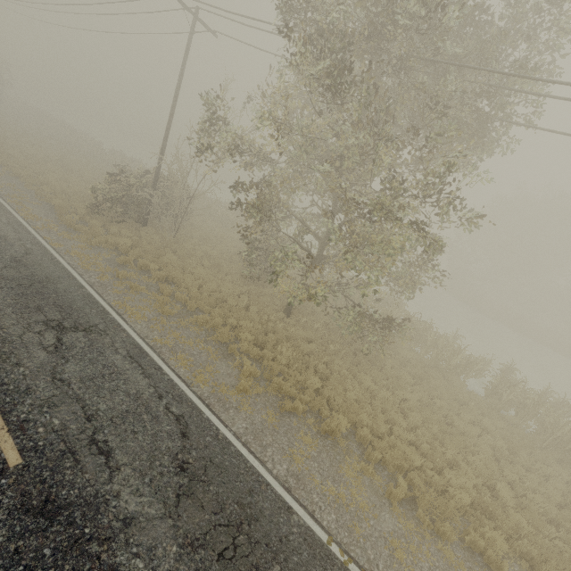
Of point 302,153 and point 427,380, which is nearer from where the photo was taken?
point 302,153

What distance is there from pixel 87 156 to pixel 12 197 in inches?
779

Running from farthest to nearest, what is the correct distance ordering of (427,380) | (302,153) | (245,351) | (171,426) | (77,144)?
1. (77,144)
2. (427,380)
3. (245,351)
4. (302,153)
5. (171,426)

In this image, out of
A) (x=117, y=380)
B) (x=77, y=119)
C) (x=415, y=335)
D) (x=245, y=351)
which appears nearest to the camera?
(x=117, y=380)

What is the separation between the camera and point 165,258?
1526 cm

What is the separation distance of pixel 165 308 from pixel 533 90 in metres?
13.9

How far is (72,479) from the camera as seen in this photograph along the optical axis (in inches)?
208

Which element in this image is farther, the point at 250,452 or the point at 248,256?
the point at 248,256

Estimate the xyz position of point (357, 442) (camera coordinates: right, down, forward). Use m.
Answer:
(2.26, 4.93, 8.99)

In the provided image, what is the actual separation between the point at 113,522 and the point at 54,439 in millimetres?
2110

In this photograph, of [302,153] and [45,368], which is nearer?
[45,368]

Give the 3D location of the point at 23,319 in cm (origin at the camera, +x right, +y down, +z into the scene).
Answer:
(-749, 98, 816)

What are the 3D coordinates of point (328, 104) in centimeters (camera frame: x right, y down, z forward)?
(117, -490, 774)

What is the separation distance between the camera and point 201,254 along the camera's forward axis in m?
17.5

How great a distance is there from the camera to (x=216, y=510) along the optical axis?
570 centimetres

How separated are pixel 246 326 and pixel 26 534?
863 centimetres

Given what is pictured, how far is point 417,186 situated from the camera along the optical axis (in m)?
7.83

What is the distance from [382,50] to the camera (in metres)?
7.92

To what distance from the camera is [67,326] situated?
859 centimetres

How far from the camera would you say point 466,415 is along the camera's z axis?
11883mm

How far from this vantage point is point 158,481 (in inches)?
227
